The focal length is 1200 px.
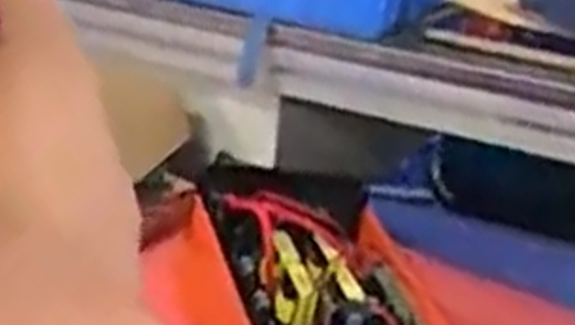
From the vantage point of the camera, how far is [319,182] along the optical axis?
0.845 m

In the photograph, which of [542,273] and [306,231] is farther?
[542,273]

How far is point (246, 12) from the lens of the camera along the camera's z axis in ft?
3.126

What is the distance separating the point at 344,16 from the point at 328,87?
6.0 cm

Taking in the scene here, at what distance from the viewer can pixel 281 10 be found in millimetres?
939

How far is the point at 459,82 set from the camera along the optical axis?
0.915m

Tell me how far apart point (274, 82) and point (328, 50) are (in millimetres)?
76

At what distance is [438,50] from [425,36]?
0.016 meters

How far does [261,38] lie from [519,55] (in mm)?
201

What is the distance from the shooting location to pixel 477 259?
0.997 metres

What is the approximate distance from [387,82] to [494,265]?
0.186 metres

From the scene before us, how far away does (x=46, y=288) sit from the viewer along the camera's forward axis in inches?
9.09

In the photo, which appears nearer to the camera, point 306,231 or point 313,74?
point 306,231

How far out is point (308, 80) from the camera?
37.70 inches

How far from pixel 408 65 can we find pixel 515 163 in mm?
115

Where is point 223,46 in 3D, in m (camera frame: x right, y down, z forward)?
(-0.053, -0.095, 0.982)

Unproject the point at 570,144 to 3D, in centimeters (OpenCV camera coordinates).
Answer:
(20.9, -1.3, 89.2)

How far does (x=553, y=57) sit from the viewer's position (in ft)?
3.014

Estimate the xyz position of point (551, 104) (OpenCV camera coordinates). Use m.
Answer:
(0.196, -0.043, 0.895)

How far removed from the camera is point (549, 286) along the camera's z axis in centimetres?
95.5
